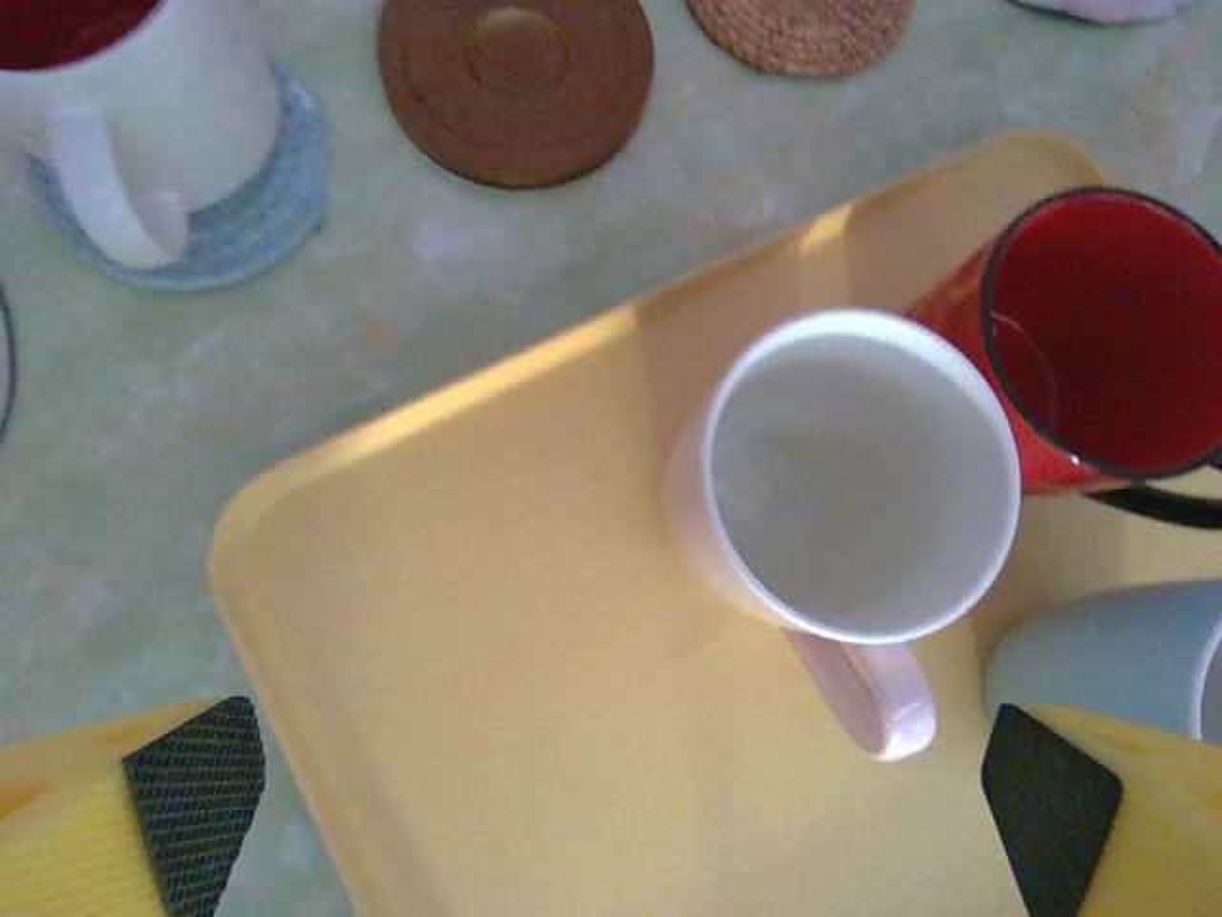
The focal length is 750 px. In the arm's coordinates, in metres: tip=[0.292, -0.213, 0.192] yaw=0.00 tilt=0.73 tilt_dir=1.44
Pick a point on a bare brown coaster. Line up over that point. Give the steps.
Bare brown coaster: pixel (512, 79)
Going straight down, the gripper lands at: (561, 647)
Error right in the picture ≈ -0.026 m
Error up in the picture ≈ 0.218 m
Picture right, in the arm's axes = (cos(yaw), sin(yaw)) = (cos(0.00), sin(0.00)) = (1.000, 0.000)
Picture up, in the arm's axes = (-sin(yaw), cos(yaw)) = (0.000, 1.000)
Move = error right × picture right + error up × picture up = -0.026 × (1.000, 0.000) + 0.218 × (0.000, 1.000) = (-0.026, 0.218) m
Goal = tip + move = (0.292, -0.213) + (-0.026, 0.218) = (0.266, 0.005) m
Distance to move = √((-0.026)² + 0.218²) = 0.220 m
Lined up before the move (within 0.02 m)? 0.220 ≥ 0.02, so no
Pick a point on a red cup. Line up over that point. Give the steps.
Red cup: pixel (1108, 335)
Going straight down, the gripper lands at: (561, 647)
Error right in the picture ≈ 0.190 m
Error up in the picture ≈ 0.111 m
Picture right, in the arm's axes = (cos(yaw), sin(yaw)) = (cos(0.00), sin(0.00)) = (1.000, 0.000)
Picture up, in the arm's axes = (-sin(yaw), cos(yaw)) = (0.000, 1.000)
Move = error right × picture right + error up × picture up = 0.190 × (1.000, 0.000) + 0.111 × (0.000, 1.000) = (0.190, 0.111) m
Goal = tip + move = (0.292, -0.213) + (0.190, 0.111) = (0.482, -0.102) m
Distance to move = √(0.190² + 0.111²) = 0.220 m
Lined up before the move (within 0.02 m)? 0.220 ≥ 0.02, so no
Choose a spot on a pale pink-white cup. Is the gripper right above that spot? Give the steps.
Pale pink-white cup: pixel (860, 480)
Going straight down, the gripper lands at: (561, 647)
Error right in the picture ≈ 0.093 m
Error up in the picture ≈ 0.054 m
Picture right, in the arm's axes = (cos(yaw), sin(yaw)) = (cos(0.00), sin(0.00)) = (1.000, 0.000)
Picture up, in the arm's axes = (-sin(yaw), cos(yaw)) = (0.000, 1.000)
Move = error right × picture right + error up × picture up = 0.093 × (1.000, 0.000) + 0.054 × (0.000, 1.000) = (0.093, 0.054) m
Goal = tip + move = (0.292, -0.213) + (0.093, 0.054) = (0.385, -0.159) m
Distance to move = √(0.093² + 0.054²) = 0.108 m
Lined up (within 0.02 m)? 0.108 ≥ 0.02, so no
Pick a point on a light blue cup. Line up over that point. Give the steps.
Light blue cup: pixel (1127, 660)
Going straight down, the gripper lands at: (561, 647)
Error right in the picture ≈ 0.152 m
Error up in the picture ≈ 0.000 m
Picture right, in the arm's axes = (cos(yaw), sin(yaw)) = (cos(0.00), sin(0.00)) = (1.000, 0.000)
Picture up, in the arm's axes = (-sin(yaw), cos(yaw)) = (0.000, 1.000)
Move = error right × picture right + error up × picture up = 0.152 × (1.000, 0.000) + 0.000 × (0.000, 1.000) = (0.152, 0.000) m
Goal = tip + move = (0.292, -0.213) + (0.152, 0.000) = (0.444, -0.213) m
Distance to move = √(0.152² + 0.000²) = 0.152 m
Lined up before the move (within 0.02 m)? 0.152 ≥ 0.02, so no
